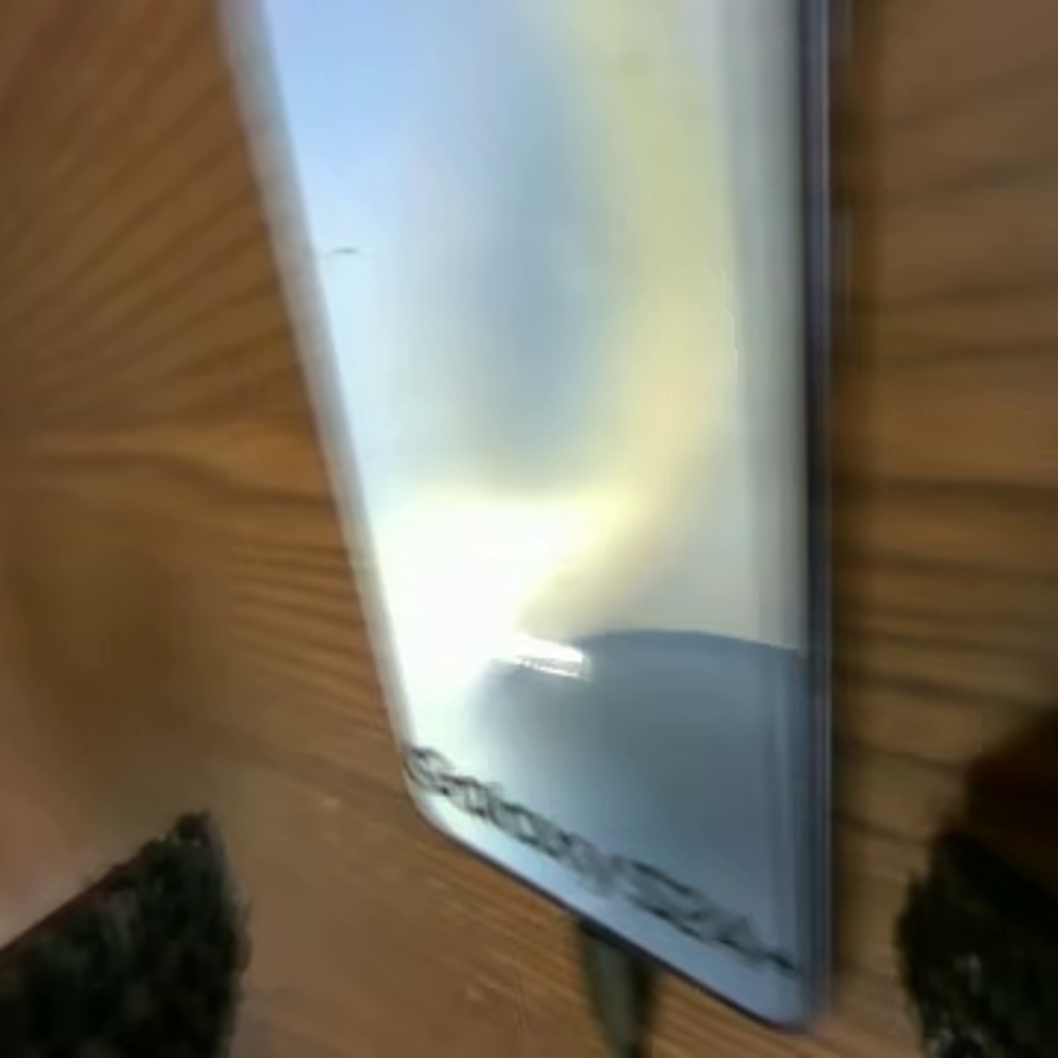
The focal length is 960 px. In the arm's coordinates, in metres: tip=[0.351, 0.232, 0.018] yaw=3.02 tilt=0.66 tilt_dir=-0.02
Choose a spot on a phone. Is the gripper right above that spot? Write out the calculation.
Phone: pixel (542, 160)
Where the gripper would land: (706, 763)
Gap right in the image ≈ -0.022 m
Gap up in the image ≈ 0.064 m
Image right, in the arm's axes = (cos(yaw), sin(yaw)) = (cos(3.02), sin(3.02)) = (-0.993, 0.121)
Image up, in the arm's axes = (-sin(yaw), cos(yaw)) = (-0.121, -0.993)
Move = gap right · image right + gap up · image up = -0.022 · (-0.993, 0.121) + 0.064 · (-0.121, -0.993) = (0.014, -0.066) m
Target = tip + move = (0.351, 0.232) + (0.014, -0.066) = (0.365, 0.166) m
Distance to move = √(0.014² + (-0.066)²) = 0.067 m
Lined up (within 0.02 m)? 0.067 ≥ 0.02, so no
